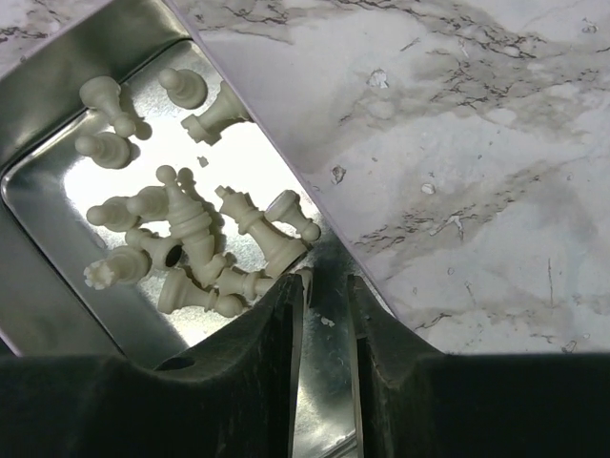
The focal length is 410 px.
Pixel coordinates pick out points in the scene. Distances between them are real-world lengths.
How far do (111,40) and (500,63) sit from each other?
0.524ft

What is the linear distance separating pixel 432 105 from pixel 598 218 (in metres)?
0.09

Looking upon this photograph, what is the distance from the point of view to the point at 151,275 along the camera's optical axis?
191mm

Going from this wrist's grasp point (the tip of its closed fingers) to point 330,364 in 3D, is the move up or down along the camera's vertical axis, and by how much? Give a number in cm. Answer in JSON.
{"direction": "down", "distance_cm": 4.3}

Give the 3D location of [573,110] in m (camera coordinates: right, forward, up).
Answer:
(0.122, 0.179, 0.054)

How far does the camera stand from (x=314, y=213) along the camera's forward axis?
183 mm

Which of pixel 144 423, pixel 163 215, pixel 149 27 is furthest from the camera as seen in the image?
pixel 163 215

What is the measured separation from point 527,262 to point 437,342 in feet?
0.18

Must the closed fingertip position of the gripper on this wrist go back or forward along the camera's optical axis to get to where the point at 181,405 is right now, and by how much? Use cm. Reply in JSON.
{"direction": "back", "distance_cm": 10.2}

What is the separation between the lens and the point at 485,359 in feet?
0.11

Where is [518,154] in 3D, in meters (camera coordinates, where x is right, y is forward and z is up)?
(0.098, 0.182, 0.034)

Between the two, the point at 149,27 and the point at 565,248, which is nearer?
the point at 149,27

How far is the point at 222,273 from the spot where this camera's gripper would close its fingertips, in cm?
5.4

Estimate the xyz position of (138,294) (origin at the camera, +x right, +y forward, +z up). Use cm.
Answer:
(-7.5, 19.3, -3.0)

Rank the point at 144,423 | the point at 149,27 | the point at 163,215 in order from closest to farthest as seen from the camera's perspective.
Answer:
1. the point at 144,423
2. the point at 149,27
3. the point at 163,215

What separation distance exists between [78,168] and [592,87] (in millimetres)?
234

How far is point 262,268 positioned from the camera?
0.18m

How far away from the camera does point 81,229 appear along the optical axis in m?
0.19

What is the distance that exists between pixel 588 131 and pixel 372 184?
10.3 cm

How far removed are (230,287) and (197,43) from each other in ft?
0.34

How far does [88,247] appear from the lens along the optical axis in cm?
19.3

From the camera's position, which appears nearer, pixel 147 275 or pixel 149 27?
pixel 149 27

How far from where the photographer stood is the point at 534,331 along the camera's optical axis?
18.7 centimetres

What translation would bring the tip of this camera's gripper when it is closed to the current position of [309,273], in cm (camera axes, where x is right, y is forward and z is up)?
(-0.5, 3.3, 0.0)

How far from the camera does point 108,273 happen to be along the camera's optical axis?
167 millimetres

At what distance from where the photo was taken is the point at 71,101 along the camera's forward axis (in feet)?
0.58
